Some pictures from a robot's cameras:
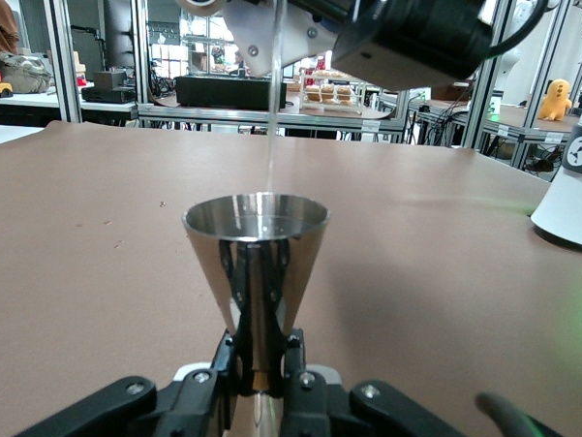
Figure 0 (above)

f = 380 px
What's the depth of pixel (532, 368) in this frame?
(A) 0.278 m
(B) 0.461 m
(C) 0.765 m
A
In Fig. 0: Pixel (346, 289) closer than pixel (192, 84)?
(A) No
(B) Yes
B
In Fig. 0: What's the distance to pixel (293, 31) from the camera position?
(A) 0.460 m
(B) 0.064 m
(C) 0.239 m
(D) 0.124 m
C
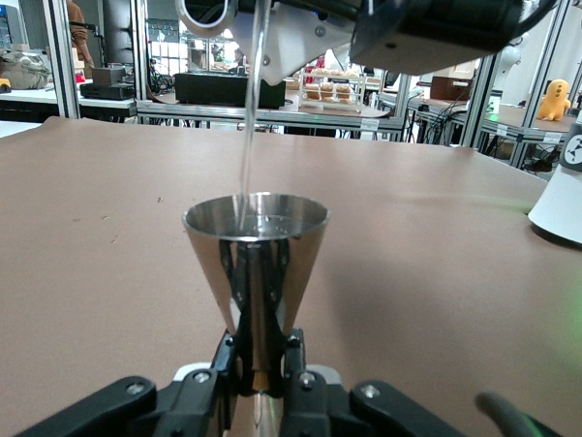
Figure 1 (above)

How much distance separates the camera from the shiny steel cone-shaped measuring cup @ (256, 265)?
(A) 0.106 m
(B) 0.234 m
A
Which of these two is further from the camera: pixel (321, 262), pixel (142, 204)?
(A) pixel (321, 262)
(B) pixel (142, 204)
B
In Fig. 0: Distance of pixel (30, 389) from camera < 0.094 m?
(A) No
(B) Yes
A
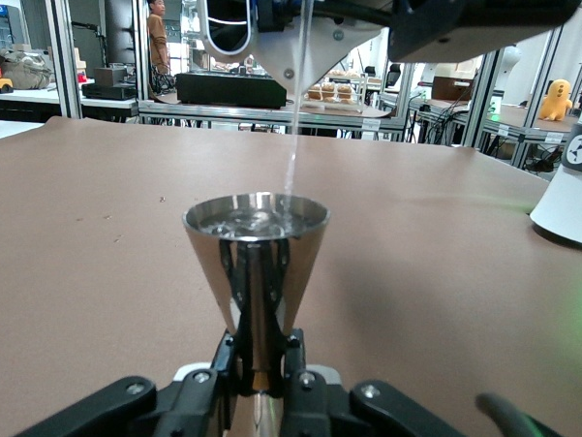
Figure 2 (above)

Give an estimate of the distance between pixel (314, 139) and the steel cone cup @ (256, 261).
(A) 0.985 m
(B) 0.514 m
A
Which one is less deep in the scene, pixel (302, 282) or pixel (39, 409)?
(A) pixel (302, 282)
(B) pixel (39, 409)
A
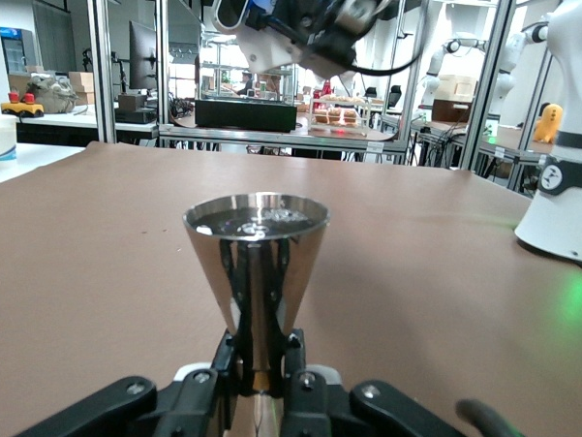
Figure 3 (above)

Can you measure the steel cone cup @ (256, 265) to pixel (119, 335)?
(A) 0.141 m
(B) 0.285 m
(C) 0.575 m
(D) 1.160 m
B
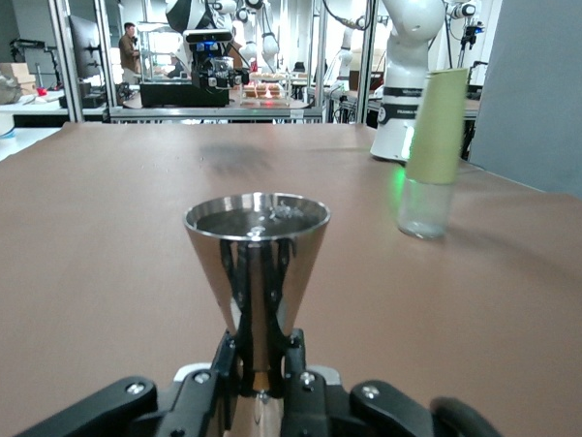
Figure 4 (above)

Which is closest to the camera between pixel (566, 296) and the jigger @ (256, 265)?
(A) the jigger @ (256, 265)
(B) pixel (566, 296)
A
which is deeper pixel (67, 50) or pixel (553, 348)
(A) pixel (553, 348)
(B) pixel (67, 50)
B
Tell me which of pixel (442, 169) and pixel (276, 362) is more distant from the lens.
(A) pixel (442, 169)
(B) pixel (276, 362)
A
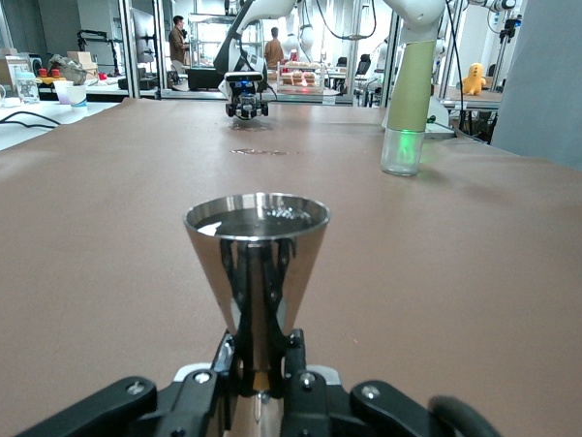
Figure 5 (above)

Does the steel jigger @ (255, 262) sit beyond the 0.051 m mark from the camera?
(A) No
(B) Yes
B
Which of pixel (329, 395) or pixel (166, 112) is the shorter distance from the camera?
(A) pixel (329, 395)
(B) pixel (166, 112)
A
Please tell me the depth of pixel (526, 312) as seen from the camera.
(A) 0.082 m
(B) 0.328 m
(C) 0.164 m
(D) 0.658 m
B
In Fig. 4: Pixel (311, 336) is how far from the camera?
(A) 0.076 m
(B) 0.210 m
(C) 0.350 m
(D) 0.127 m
C
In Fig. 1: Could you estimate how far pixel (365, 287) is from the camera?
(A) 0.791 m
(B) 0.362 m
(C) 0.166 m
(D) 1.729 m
B
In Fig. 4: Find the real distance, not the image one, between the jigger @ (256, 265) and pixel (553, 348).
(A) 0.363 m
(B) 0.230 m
A
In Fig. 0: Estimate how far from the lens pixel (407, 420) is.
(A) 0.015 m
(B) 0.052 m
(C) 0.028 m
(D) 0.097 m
D
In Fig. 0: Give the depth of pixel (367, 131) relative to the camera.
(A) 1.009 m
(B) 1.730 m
B
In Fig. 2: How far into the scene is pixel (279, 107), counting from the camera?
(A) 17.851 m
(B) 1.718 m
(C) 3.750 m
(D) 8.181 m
B
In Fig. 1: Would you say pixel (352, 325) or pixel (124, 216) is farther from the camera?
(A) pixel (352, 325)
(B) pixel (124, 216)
B
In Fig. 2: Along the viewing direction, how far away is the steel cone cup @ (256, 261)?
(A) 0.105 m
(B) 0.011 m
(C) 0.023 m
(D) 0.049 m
A
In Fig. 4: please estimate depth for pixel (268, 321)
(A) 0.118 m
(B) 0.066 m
A
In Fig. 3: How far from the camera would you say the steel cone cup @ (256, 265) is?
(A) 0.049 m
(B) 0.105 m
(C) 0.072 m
B
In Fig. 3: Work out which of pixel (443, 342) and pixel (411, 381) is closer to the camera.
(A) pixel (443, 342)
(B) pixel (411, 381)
B
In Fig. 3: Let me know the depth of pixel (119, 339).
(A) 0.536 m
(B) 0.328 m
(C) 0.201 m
B
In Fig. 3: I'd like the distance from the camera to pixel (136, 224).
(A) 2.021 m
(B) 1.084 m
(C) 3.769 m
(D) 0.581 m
D
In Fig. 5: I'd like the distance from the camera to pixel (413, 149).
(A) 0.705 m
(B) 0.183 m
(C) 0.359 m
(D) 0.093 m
A
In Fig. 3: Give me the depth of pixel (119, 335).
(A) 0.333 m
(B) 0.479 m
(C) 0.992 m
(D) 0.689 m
A
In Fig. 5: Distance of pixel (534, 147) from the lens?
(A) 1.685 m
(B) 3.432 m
A
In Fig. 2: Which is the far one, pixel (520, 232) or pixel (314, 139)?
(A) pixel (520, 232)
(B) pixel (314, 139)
B
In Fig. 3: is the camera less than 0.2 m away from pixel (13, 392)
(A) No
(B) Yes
A
